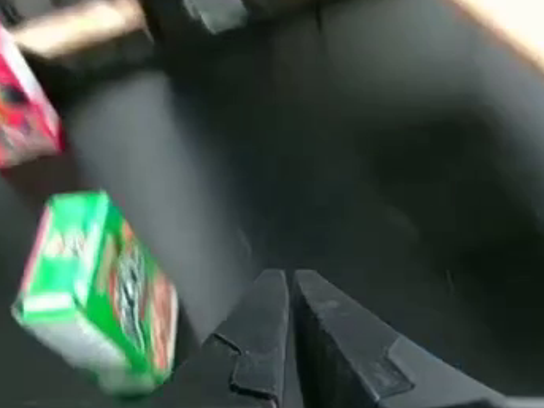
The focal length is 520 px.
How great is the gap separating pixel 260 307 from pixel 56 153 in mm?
484

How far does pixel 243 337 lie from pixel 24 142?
49.2 cm

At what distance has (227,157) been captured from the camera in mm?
467

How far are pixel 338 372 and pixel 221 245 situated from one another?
1.110ft

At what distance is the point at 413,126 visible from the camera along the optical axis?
0.453 meters

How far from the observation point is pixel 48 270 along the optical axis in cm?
25.4

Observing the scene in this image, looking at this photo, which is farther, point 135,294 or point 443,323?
point 443,323

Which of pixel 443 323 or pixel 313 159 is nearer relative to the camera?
pixel 443 323

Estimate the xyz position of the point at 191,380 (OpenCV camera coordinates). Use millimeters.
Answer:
(-10, 21, 62)

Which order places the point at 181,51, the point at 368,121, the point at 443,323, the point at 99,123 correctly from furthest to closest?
1. the point at 181,51
2. the point at 99,123
3. the point at 368,121
4. the point at 443,323

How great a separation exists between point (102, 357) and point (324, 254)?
0.175 meters

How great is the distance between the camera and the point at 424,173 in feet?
1.371

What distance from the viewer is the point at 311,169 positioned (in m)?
0.442

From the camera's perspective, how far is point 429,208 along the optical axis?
396mm

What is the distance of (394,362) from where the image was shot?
67 millimetres

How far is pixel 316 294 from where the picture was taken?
92 millimetres

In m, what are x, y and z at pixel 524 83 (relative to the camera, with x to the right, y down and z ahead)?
(0.222, -0.107, 0.464)

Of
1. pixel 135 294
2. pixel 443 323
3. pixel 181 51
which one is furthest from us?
pixel 181 51

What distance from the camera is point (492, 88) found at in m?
0.467

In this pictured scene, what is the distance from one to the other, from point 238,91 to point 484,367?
340 mm

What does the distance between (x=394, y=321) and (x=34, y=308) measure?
22.2 cm

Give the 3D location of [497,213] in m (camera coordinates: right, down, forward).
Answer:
(0.165, 0.007, 0.384)

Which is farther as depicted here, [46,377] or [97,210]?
[46,377]
